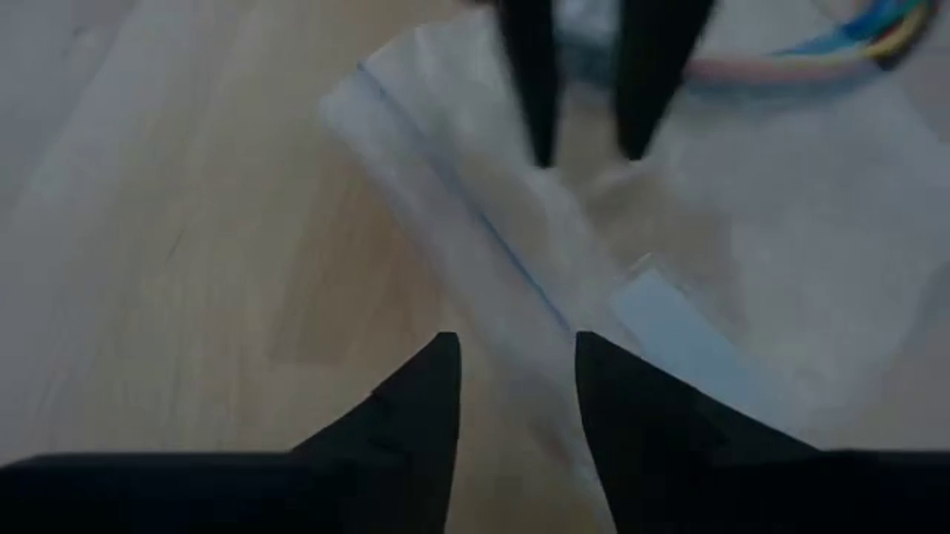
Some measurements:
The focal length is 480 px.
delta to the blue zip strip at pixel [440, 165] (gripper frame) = 0.02 m to the left, 0.03 m up, 0.06 m forward.
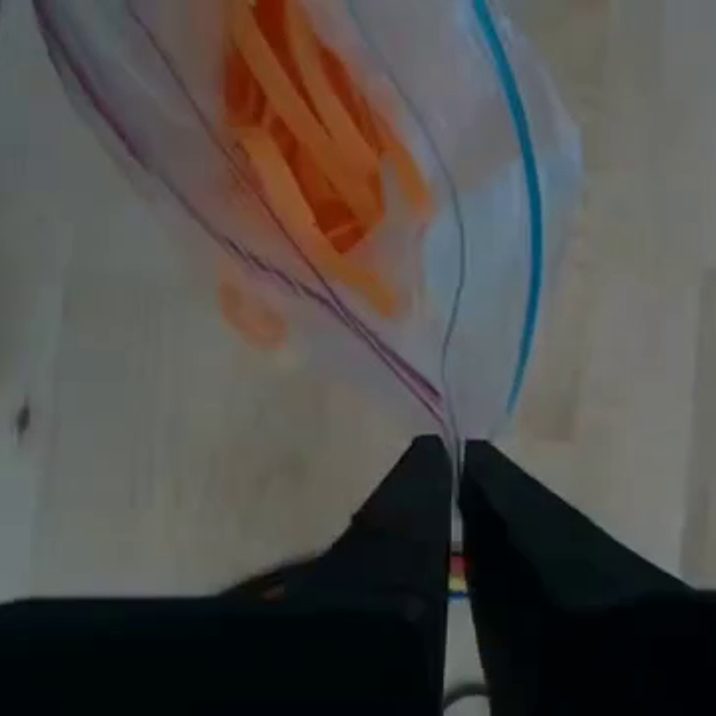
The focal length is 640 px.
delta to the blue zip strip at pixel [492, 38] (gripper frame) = 0.03 m to the right, 0.08 m up, 0.15 m forward.
